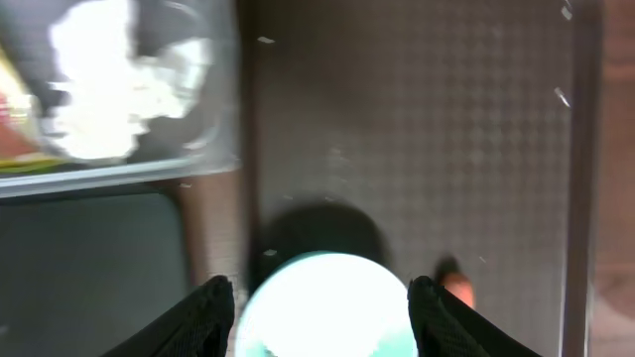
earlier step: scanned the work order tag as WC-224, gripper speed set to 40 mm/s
Which is further off, the surface at x=3, y=152 or the surface at x=439, y=243? Tell me briefly. It's the surface at x=439, y=243.
Give me the depth of the spot @ x=322, y=312. Use cm. Tell me briefly. Looks like 25.3cm.
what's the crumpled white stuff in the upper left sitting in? a clear see-through container
Say whether the surface at x=414, y=163 is located less than 62cm from the camera that shot this. Yes
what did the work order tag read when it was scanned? the work order tag read WC-224.
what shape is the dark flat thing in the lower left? it looks like a rectangle with a rounded corner, though part of it is cut off.
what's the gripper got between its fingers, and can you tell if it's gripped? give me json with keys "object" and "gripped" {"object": "pale round thing, whitish with a light blue-green tint", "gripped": "unclear"}
